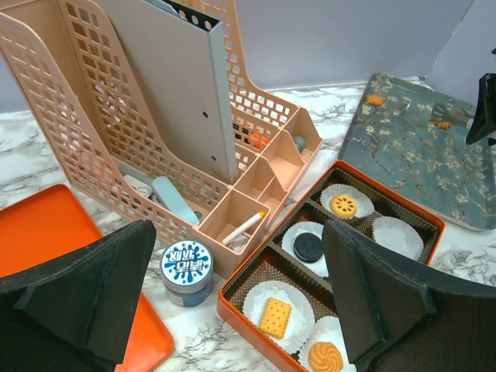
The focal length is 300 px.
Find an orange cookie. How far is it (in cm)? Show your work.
Pixel: (324, 356)
Endpoints: (308, 356), (341, 356)
Span in pixels = 341 − 308 = 33 px
True span ≈ 4.1 cm
Distance from the camera = focal length × true span ÷ span in pixels = 300 × 4.1 ÷ 33 = 37.3 cm
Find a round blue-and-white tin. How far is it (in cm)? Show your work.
Pixel: (187, 263)
Endpoints: (186, 240), (186, 306)
Span in pixels = 306 − 240 = 66 px
True span ≈ 8.5 cm
Distance from the camera = focal length × true span ÷ span in pixels = 300 × 8.5 ÷ 66 = 38.6 cm
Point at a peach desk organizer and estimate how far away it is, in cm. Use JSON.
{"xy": [63, 52], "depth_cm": 38.4}
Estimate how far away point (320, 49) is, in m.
0.72
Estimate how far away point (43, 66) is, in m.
0.31
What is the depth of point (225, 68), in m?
0.29
